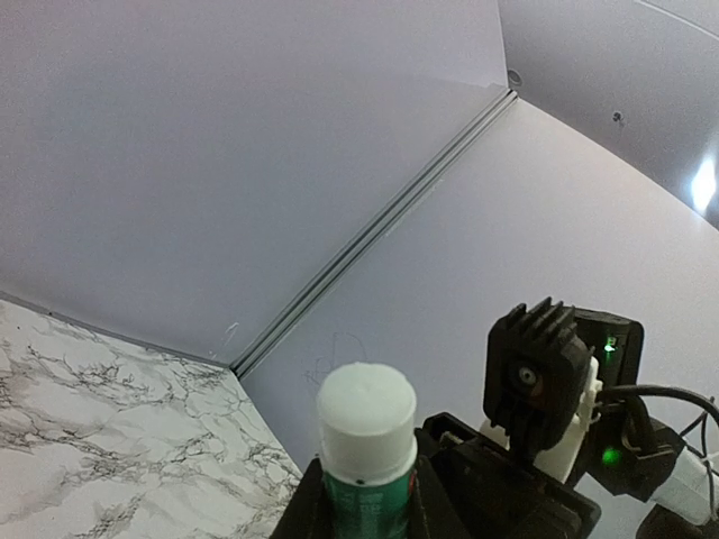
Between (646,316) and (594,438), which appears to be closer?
(594,438)

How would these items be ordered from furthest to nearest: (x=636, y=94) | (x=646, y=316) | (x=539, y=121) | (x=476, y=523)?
(x=636, y=94) → (x=539, y=121) → (x=646, y=316) → (x=476, y=523)

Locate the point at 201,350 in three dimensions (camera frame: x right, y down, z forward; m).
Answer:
(-0.329, 0.147, 0.702)

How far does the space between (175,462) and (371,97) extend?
2.082ft

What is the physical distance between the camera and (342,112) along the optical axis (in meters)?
0.59

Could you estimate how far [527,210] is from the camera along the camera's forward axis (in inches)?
28.84

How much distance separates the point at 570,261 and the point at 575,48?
171.0 centimetres

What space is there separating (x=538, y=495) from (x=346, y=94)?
0.59 meters

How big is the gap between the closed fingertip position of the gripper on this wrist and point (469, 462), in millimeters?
77

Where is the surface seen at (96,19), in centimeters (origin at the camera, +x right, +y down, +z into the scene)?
(-28.8, -27.4, 26.8)

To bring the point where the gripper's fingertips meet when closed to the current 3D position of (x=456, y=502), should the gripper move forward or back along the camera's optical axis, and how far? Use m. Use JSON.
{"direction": "forward", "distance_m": 0.057}

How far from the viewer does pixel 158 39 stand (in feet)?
1.09

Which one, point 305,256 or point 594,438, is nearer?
point 594,438

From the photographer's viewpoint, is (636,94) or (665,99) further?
(636,94)

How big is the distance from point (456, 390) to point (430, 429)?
513 millimetres

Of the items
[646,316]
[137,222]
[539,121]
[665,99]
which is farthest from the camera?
[665,99]

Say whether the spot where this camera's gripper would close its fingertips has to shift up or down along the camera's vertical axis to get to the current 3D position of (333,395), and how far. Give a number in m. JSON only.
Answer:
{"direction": "up", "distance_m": 0.033}

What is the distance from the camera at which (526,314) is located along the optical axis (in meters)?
0.12

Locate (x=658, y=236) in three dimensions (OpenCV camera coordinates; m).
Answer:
(0.588, -0.082, 0.605)

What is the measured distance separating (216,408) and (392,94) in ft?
2.08

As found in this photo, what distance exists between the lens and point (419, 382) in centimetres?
69.4

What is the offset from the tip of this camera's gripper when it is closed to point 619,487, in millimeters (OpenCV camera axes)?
(167, 87, 94)

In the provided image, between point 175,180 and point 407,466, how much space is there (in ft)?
1.69

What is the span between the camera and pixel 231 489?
1.484ft

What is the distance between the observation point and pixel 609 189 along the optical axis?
2.224 ft

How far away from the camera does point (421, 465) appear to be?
84mm

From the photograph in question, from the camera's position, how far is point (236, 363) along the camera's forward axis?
803mm
